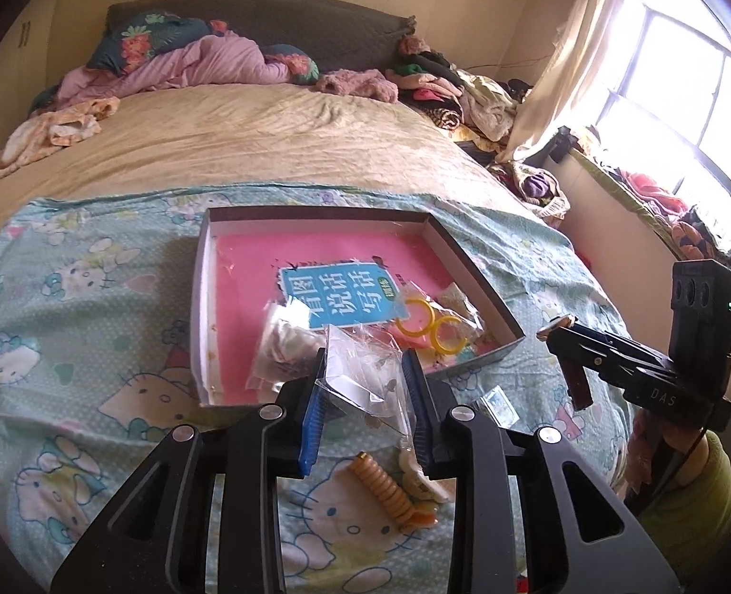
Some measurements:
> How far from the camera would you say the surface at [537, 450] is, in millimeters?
Roughly 62 mm from the viewpoint.
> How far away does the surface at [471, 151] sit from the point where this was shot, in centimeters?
Roughly 156 cm from the viewpoint.
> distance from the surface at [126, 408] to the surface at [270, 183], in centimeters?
36 cm or so.
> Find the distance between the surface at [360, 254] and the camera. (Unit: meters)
The depth is 0.35 m.
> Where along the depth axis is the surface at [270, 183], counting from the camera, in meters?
Somewhere near 0.40 m.
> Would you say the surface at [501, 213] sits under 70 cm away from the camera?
Yes
